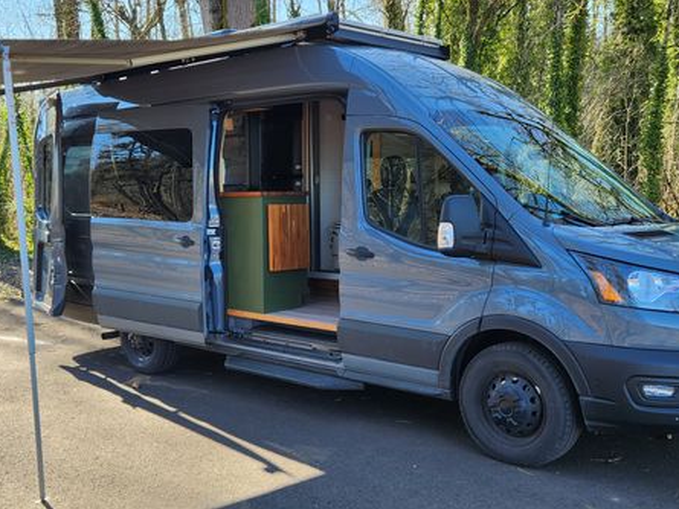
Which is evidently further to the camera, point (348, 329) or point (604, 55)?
point (604, 55)

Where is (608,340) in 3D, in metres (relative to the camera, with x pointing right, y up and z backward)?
(1.44, -0.46, -4.23)

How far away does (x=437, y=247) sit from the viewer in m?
4.85

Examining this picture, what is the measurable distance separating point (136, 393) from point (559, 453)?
348 centimetres

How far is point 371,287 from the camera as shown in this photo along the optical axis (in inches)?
204

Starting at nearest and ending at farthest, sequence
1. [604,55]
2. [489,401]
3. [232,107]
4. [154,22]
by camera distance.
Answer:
1. [489,401]
2. [232,107]
3. [154,22]
4. [604,55]

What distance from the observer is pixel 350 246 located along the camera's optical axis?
5.28 meters

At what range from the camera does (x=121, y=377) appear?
22.6ft

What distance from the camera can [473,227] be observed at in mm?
4561

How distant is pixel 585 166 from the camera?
5.46 m

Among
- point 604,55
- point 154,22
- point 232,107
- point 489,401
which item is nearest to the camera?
point 489,401

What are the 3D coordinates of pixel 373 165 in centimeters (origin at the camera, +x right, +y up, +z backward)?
(22, 60, -524)

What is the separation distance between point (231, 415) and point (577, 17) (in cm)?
1528

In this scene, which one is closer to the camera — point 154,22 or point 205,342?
point 205,342

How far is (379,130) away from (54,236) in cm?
354

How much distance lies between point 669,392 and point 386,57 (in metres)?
2.87

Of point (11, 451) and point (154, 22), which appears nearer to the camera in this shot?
point (11, 451)

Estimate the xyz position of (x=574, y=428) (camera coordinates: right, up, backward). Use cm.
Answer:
(133, -99, -444)

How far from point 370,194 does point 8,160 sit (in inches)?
585

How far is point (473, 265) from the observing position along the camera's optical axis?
470 cm

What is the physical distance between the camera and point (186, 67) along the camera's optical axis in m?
6.16

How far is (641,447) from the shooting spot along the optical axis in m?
5.01

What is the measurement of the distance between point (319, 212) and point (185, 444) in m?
2.50
